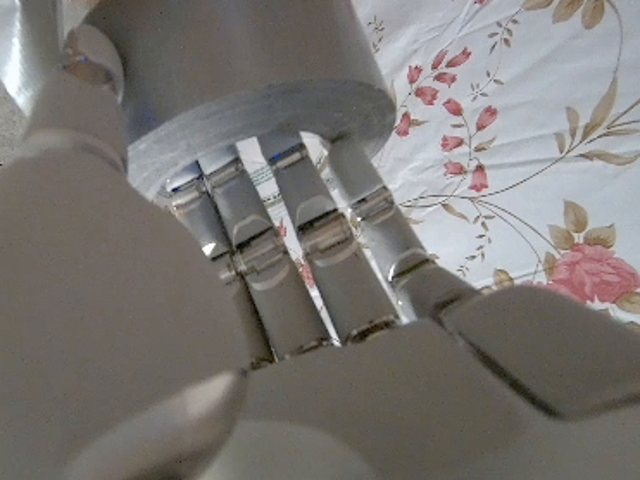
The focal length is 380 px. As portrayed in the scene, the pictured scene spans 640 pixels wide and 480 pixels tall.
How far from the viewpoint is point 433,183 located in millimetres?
485

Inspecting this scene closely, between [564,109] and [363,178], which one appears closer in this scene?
[363,178]

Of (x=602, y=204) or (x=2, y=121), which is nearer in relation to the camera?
(x=602, y=204)

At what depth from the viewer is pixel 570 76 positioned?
0.400 m

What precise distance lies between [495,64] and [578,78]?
7.0 cm

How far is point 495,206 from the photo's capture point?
1.455 feet

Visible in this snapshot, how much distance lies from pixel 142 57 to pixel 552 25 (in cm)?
41.7

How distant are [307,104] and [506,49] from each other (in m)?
0.392

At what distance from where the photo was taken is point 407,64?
1.629 feet

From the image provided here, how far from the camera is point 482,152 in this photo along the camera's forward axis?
1.473 feet

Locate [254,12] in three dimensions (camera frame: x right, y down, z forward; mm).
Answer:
(-17, -51, 94)

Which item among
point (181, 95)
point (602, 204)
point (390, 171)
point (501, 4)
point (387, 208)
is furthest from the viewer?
point (390, 171)

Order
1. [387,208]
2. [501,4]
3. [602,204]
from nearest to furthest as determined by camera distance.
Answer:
[387,208]
[602,204]
[501,4]

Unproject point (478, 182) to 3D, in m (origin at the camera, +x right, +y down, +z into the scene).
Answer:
(0.156, -0.055, 0.454)

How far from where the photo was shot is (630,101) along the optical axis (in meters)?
0.376

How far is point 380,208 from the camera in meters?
0.122

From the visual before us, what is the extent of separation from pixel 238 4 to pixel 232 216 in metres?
0.050

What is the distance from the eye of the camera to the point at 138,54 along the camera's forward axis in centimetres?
9.1

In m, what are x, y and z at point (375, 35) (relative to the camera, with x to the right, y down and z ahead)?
(0.063, -0.237, 0.523)

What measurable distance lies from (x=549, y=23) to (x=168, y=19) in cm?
41.0

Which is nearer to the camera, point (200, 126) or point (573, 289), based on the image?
point (200, 126)

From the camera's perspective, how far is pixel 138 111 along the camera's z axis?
0.294 ft

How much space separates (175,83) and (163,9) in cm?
1.9
